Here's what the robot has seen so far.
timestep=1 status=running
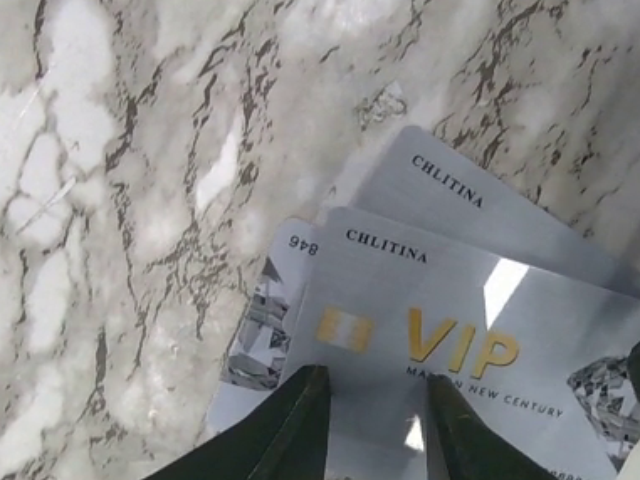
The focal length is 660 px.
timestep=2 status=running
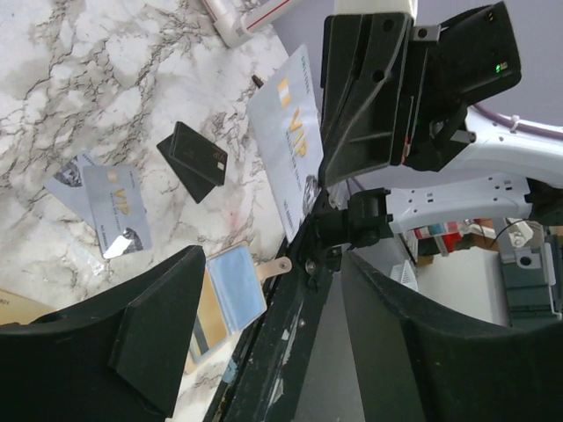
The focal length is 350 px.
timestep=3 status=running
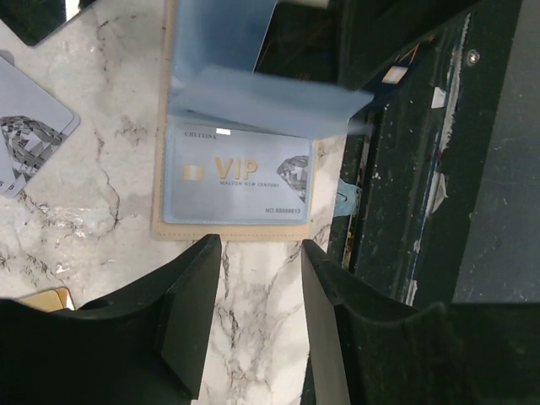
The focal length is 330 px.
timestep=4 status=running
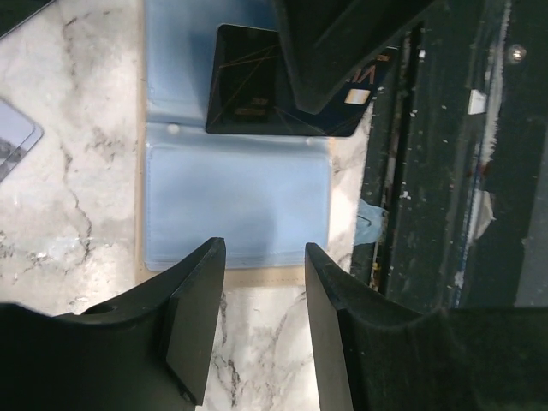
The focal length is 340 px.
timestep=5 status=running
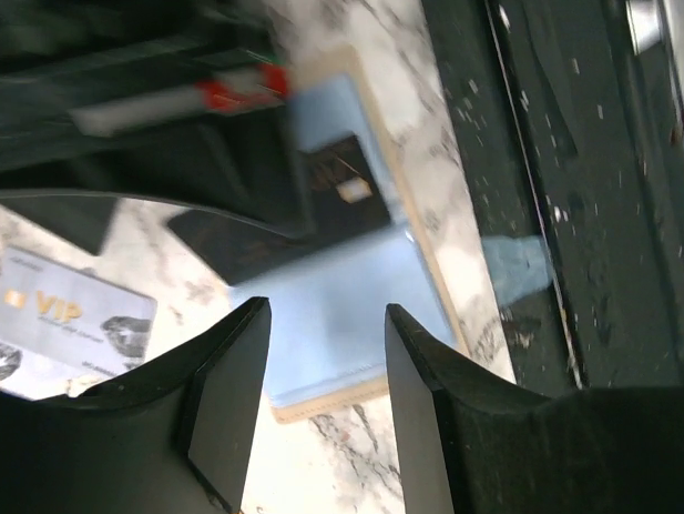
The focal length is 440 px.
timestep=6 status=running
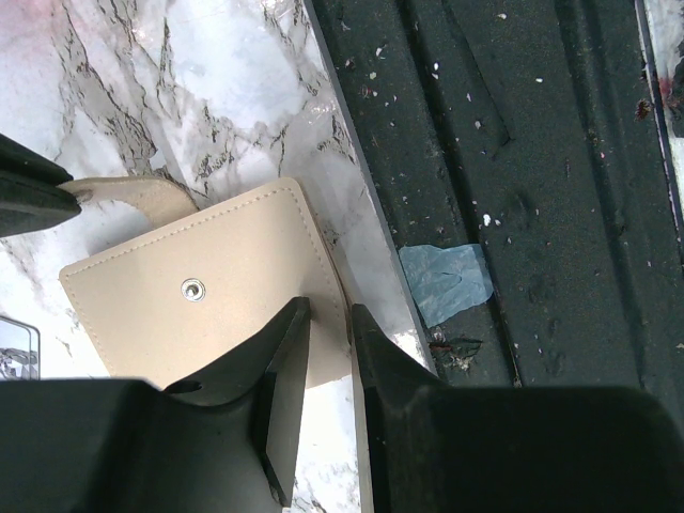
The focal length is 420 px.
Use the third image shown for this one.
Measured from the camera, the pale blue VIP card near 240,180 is 203 millimetres away.
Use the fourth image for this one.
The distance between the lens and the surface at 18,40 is 140 millimetres.
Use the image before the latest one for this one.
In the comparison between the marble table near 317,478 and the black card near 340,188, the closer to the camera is the black card.
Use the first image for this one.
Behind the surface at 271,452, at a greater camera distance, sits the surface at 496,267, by 50 millimetres.
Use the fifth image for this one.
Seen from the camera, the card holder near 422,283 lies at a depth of 202 millimetres.
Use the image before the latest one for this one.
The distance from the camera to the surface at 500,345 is 206 millimetres.
